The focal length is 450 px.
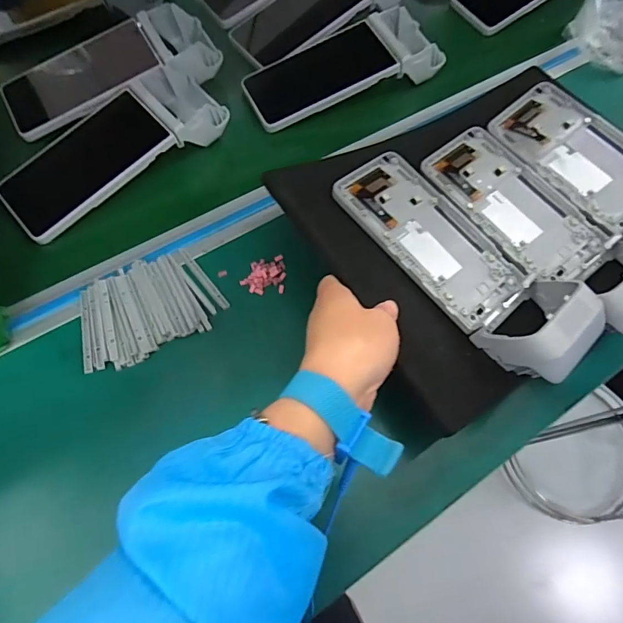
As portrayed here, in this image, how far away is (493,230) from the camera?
39.6cm

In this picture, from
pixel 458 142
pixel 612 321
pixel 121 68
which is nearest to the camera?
pixel 612 321

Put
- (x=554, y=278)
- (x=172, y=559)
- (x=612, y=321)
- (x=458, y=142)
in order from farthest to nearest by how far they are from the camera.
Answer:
(x=458, y=142), (x=554, y=278), (x=612, y=321), (x=172, y=559)

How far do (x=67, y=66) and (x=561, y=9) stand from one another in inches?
28.05

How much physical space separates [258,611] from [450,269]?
27.5 centimetres

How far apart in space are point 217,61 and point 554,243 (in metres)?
0.401

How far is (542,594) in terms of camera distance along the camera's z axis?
104.9 cm

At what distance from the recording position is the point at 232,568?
0.612 feet

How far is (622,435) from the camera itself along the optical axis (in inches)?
45.05

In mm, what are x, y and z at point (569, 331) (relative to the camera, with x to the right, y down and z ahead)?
(177, 14, 309)

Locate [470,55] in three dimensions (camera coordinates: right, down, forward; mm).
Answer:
(207, -333, 597)

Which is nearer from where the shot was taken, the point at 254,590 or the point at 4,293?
the point at 254,590

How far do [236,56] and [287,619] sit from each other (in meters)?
0.566

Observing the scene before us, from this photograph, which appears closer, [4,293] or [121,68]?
[4,293]

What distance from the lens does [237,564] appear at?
18.8 centimetres

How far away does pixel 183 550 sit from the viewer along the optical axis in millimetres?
182

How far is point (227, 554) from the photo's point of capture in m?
0.188

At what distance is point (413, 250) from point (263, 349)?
0.500 feet

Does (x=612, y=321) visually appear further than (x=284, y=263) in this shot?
No

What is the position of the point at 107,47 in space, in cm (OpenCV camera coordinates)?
(-32.5, -42.0, 72.4)

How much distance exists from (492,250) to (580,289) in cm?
7.6

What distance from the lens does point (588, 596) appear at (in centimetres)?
101.0

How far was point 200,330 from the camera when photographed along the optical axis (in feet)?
1.255
